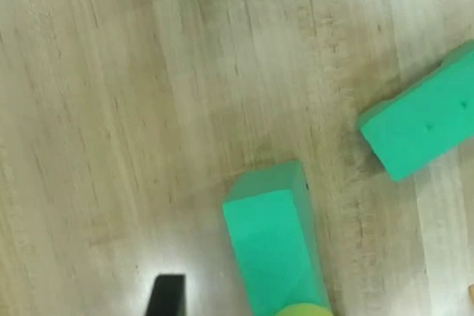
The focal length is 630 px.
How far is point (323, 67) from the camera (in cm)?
36.5
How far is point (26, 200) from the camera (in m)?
0.422
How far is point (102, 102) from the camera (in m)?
0.393
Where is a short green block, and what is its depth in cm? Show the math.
Position in the image: (447, 107)
Endpoints: (419, 80), (460, 142)
Size in the image = √((460 - 419)² + (142 - 80)²) = 74 px
Real size ≈ 3.9 cm
Depth = focal length · real size / size in the image = 630 · 3.9 / 74 = 33.2 cm
